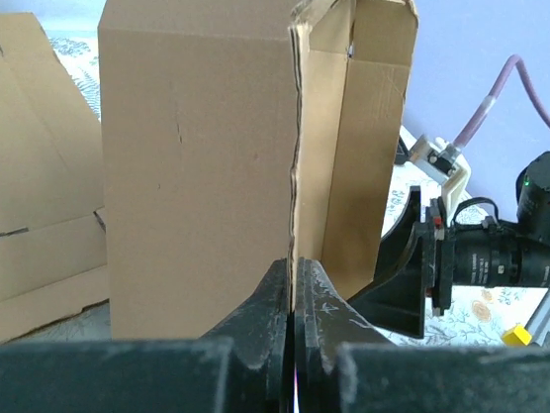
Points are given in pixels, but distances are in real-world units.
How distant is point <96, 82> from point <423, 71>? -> 59.0 cm
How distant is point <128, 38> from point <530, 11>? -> 73.3 cm
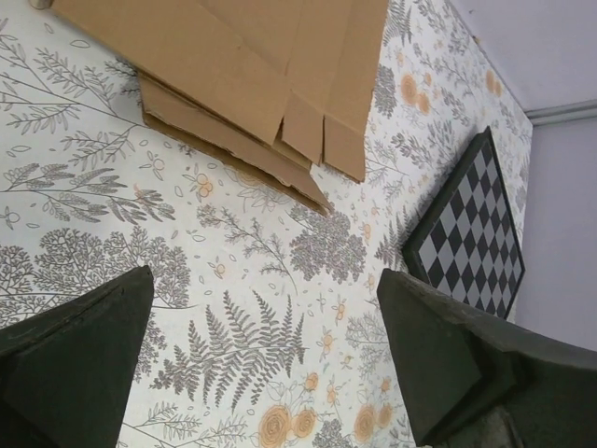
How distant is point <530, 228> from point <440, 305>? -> 89.2 cm
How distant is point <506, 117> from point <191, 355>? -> 75.2 cm
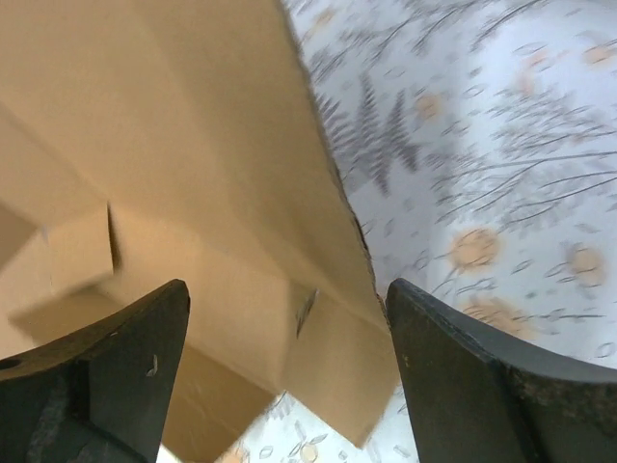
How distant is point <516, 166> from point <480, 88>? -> 4.6 cm
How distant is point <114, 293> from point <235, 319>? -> 10.7 cm
